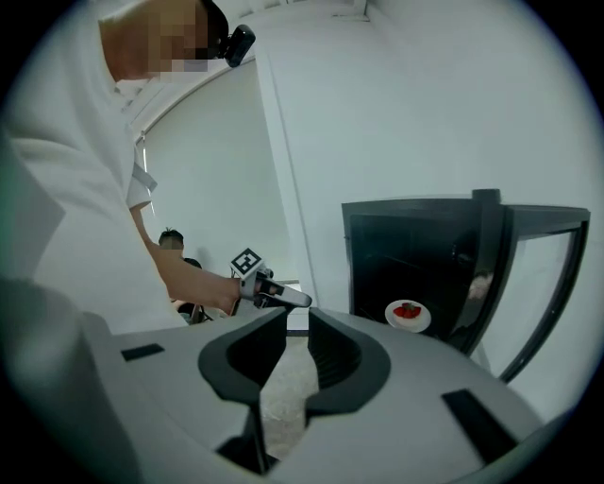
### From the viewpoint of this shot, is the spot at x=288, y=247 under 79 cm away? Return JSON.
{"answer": false}

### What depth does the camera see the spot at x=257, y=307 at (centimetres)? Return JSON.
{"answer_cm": 26.6}

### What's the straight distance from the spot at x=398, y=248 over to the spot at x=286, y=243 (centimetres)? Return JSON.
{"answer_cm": 73.7}

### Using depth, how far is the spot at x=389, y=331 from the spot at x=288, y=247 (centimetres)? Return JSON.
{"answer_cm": 95.2}

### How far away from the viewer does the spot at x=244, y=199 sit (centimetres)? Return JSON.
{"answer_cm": 96.0}

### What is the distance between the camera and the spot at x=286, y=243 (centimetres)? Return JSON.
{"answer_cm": 99.8}

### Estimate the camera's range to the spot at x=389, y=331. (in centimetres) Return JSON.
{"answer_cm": 6.4}

